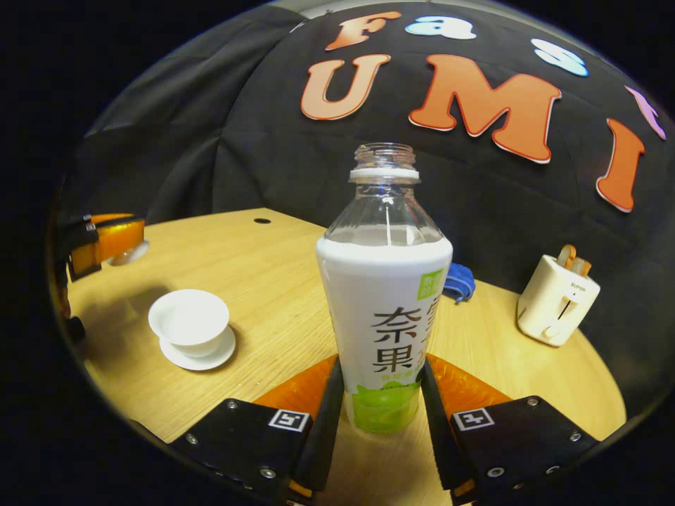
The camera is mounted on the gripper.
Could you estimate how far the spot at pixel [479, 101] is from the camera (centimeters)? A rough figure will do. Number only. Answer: 33
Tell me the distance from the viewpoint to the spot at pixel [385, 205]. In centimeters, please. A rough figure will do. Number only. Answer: 8
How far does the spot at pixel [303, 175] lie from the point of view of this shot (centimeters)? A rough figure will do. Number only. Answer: 66
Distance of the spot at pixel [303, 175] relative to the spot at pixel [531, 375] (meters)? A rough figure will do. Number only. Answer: 0.78
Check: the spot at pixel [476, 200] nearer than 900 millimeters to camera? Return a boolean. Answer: True
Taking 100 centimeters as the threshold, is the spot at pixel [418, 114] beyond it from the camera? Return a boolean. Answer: False
